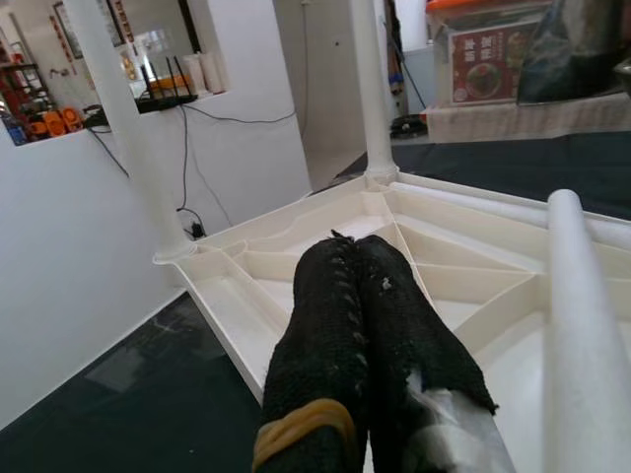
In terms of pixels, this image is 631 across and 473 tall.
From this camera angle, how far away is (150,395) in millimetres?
308

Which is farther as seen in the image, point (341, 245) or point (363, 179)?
point (363, 179)

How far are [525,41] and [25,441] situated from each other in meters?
1.227

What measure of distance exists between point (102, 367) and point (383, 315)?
367 mm

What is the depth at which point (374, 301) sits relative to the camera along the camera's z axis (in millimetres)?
70

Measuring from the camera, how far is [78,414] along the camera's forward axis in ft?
0.997

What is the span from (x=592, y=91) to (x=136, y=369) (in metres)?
1.085

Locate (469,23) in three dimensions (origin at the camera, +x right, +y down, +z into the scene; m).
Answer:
(0.417, -0.560, 1.059)

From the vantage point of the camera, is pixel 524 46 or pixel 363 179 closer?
pixel 363 179

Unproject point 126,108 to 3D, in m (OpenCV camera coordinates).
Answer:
(-0.222, -0.143, 0.463)

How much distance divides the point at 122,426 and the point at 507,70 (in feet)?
3.839

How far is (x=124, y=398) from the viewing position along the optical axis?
0.310 metres

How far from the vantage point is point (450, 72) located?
3.760 feet

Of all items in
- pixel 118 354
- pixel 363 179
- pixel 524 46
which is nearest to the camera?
pixel 118 354

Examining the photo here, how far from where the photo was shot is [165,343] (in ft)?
1.207

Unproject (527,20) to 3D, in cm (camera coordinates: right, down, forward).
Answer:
(53.8, -53.2, 99.2)

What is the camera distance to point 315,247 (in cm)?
9.0

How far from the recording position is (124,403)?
0.306 meters

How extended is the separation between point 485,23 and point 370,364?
1.217 m

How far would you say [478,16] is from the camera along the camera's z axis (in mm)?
1041

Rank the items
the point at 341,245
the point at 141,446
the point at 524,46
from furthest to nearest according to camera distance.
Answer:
the point at 524,46 > the point at 141,446 > the point at 341,245

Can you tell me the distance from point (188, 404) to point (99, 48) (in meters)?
0.383

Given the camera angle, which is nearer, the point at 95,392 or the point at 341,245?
the point at 341,245
